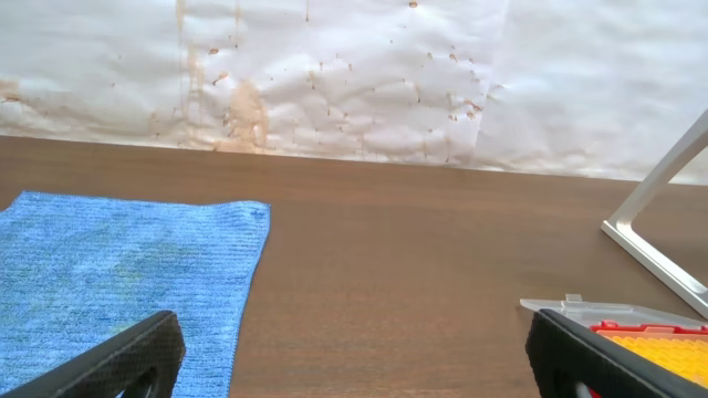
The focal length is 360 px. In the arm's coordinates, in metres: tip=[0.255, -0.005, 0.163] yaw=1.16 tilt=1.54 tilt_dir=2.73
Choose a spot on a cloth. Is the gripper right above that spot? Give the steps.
Cloth: at (108, 260)
Where the gripper would land: below the image
Gap right in the image ≈ -0.223 m
Gap up in the image ≈ 0.190 m
Image right, in the arm's axes = (cos(yaw), sin(yaw)) = (cos(1.16), sin(1.16)) = (0.399, 0.917)
Image up, in the arm's axes = (-sin(yaw), cos(yaw)) = (-0.917, 0.399)
Move = gap right * image right + gap up * image up = -0.223 * (0.399, 0.917) + 0.190 * (-0.917, 0.399) = (-0.263, -0.129) m
Goal = tip + move = (0.255, -0.005) + (-0.263, -0.129) = (-0.008, -0.134) m
Length of the move = sqrt((-0.263)^2 + (-0.129)^2) = 0.293 m
Lined up (within 0.02 m)? 0.293 >= 0.02, so no
